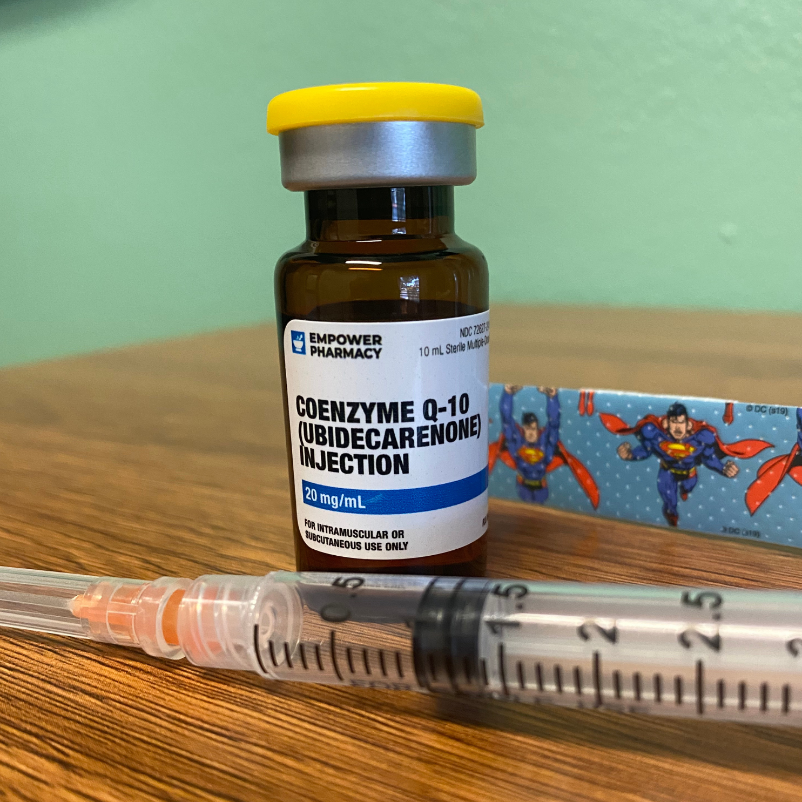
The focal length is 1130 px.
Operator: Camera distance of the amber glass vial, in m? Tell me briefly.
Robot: 0.11 metres.
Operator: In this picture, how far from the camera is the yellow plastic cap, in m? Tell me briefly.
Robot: The camera is 0.11 metres from the yellow plastic cap.
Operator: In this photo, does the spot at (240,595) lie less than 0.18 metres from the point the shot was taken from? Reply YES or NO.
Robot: YES
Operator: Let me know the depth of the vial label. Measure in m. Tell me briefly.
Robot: Roughly 0.12 metres from the viewpoint.
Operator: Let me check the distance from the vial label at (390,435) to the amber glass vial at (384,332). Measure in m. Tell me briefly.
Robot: The distance is about 0.01 metres.
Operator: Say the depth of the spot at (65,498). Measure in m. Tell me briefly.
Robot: 0.16 metres from the camera.
